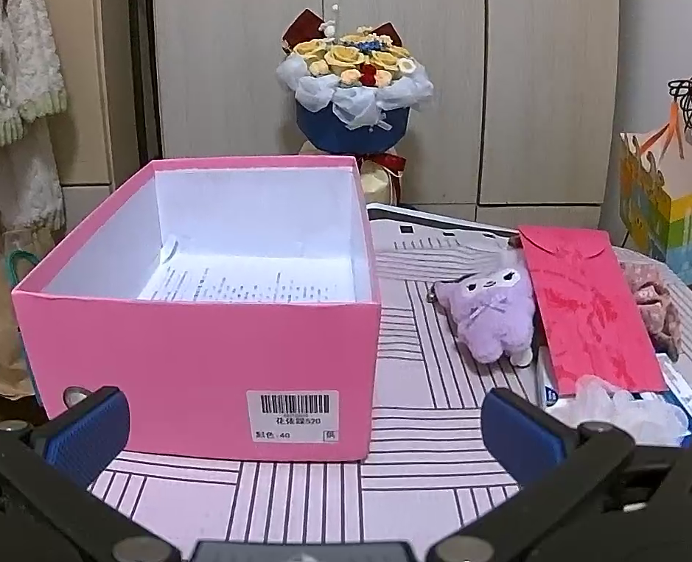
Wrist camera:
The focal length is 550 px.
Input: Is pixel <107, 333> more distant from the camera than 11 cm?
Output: yes
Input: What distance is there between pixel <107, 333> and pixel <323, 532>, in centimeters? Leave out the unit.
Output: 15.8
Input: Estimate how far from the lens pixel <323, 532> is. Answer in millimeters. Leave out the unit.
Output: 273
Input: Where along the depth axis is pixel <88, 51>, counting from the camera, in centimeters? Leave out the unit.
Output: 111.1
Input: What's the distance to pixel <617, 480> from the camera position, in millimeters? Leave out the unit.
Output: 83
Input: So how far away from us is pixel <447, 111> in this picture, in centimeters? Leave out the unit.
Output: 115.7
